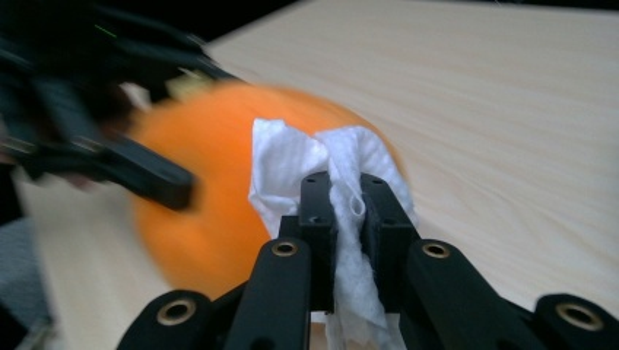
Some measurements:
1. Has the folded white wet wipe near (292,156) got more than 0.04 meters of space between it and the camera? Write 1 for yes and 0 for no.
1
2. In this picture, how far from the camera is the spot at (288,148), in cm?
10.3
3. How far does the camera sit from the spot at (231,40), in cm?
53.7
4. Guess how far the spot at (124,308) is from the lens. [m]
0.203
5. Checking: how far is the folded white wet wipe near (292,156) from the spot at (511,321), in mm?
72
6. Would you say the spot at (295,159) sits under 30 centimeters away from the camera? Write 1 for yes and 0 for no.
1
